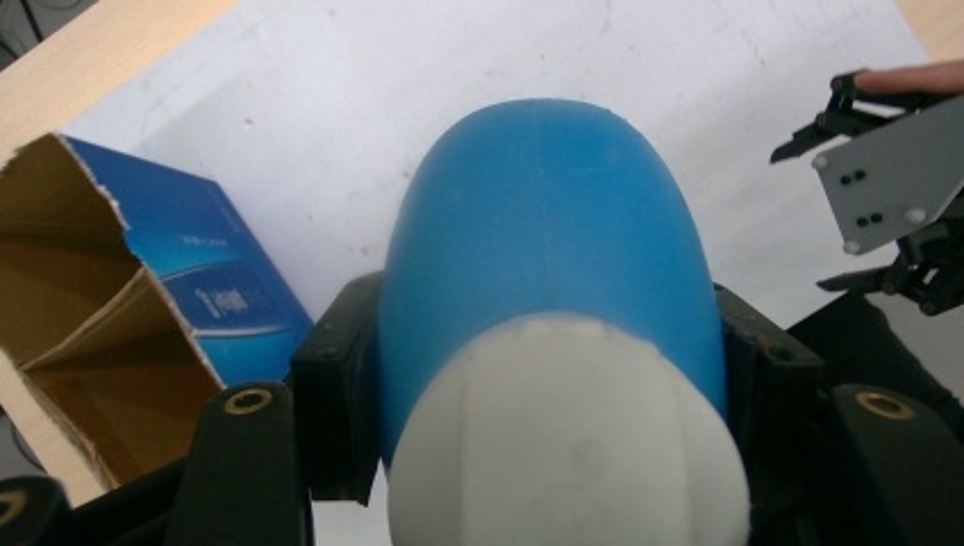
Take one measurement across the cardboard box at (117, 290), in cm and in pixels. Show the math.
True size ≈ 18.8 cm
Opposite edges: (10, 364), (236, 210)
Apparent size = √((236 − 10)² + (364 − 210)²) = 273 px
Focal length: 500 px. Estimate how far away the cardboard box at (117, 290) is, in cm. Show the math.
Depth = focal length × true size / apparent size = 500 × 18.8 / 273 = 34.4 cm
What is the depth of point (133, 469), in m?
0.307
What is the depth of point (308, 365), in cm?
6.9
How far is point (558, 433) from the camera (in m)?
0.052
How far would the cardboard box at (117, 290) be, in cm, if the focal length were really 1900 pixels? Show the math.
Depth = focal length × true size / apparent size = 1900 × 18.8 / 273 = 130.8 cm
